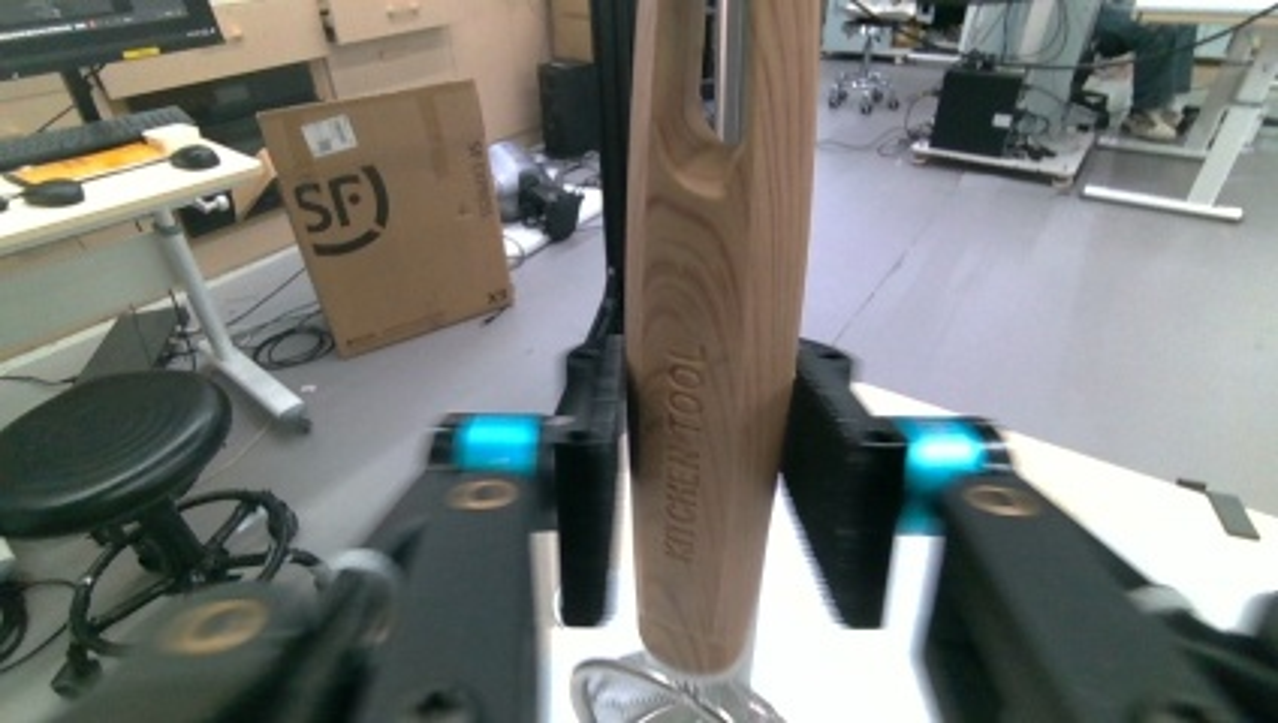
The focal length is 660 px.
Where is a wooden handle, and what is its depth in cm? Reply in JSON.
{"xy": [721, 197], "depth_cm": 8.4}
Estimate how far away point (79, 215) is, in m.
1.056
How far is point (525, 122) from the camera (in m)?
3.069
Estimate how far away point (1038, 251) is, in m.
2.237
